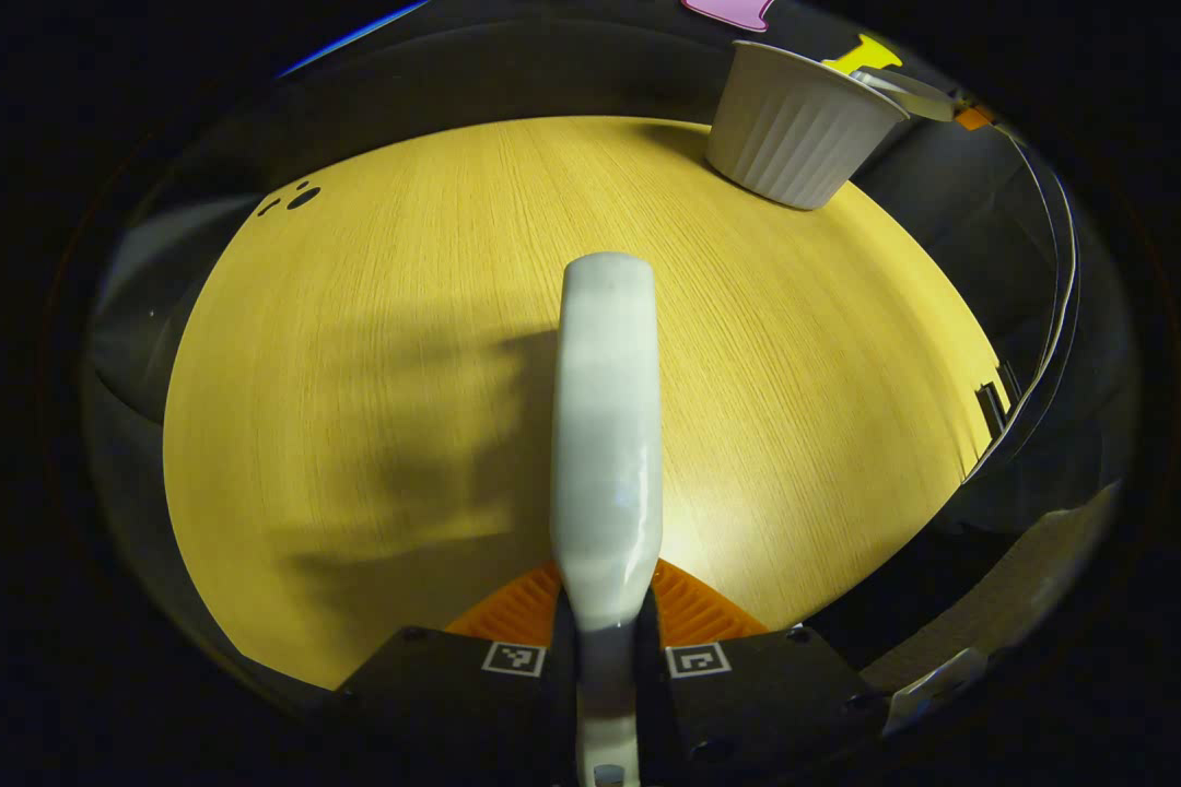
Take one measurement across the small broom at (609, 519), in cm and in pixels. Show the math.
True size ≈ 3.0 cm
Edges: (551, 519), (662, 519)
Size in pixels = 662 - 551 = 111 px
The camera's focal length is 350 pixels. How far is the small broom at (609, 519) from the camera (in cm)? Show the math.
Distance from the camera = focal length × true size / size in pixels = 350 × 3.0 / 111 = 9.5 cm
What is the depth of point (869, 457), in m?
0.193
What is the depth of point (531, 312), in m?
0.193
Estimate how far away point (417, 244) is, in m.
0.197
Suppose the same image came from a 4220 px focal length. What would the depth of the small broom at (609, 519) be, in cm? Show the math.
Distance from the camera = focal length × true size / size in pixels = 4220 × 3.0 / 111 = 114.1 cm
